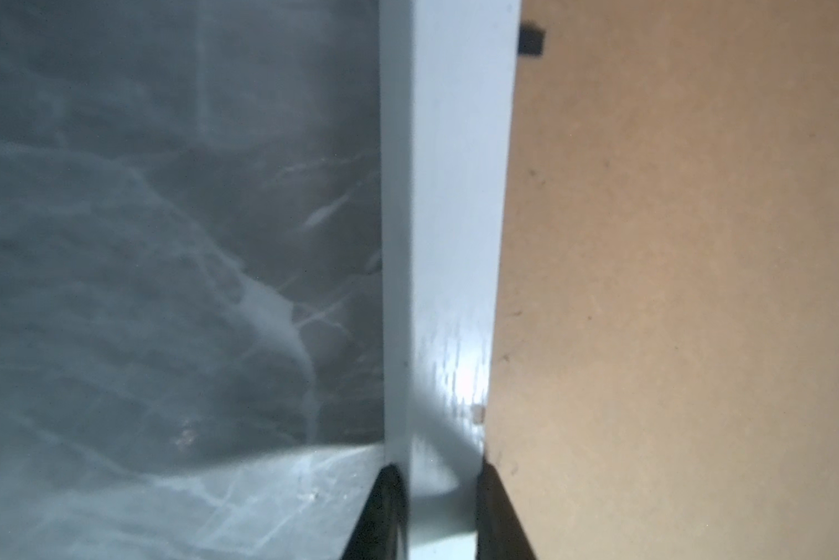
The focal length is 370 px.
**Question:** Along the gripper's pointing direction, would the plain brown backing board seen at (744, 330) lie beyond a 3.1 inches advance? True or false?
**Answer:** false

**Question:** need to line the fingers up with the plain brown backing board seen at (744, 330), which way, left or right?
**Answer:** Right, no doubt.

